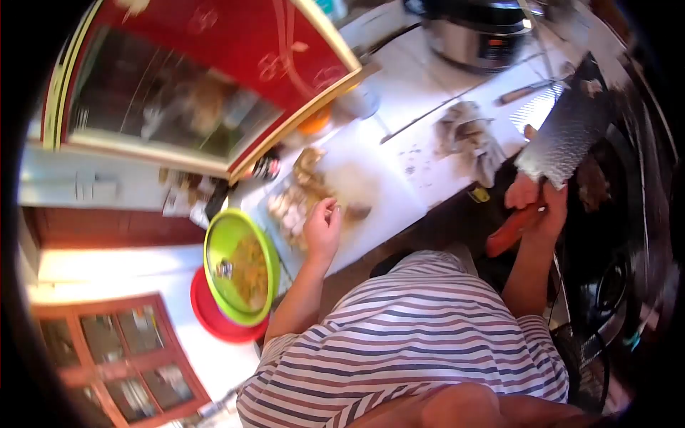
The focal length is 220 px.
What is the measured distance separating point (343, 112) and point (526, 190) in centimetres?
46.3

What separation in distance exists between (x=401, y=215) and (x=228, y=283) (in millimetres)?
637

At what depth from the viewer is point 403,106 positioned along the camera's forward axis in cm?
52.2

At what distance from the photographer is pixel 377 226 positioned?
507mm

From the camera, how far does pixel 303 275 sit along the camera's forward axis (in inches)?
15.52

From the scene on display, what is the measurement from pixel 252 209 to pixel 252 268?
0.196m

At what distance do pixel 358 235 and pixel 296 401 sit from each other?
39.8 cm

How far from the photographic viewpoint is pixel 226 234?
0.652 meters

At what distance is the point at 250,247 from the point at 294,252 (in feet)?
0.558

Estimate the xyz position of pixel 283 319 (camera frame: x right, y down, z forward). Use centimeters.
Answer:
(-13.3, 19.9, 36.5)

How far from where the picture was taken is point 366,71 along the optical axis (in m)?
0.394

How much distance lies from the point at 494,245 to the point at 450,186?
246mm

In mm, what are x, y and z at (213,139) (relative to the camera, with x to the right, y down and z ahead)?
(-480, -257, 605)

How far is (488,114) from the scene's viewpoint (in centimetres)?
41.2

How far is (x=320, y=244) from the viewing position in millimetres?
395

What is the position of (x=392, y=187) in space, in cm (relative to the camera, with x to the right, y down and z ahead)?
(9.0, -6.3, 50.2)

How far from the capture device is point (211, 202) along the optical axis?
0.685 meters

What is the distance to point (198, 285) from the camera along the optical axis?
1.321 metres
